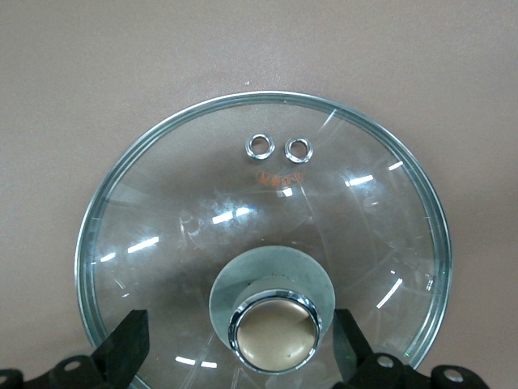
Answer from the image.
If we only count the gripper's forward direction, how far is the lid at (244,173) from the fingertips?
3.7 cm

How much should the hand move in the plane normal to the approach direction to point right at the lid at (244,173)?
left: 0.1 cm, then up: 7.4 cm

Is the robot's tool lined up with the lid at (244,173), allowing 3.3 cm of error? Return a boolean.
false

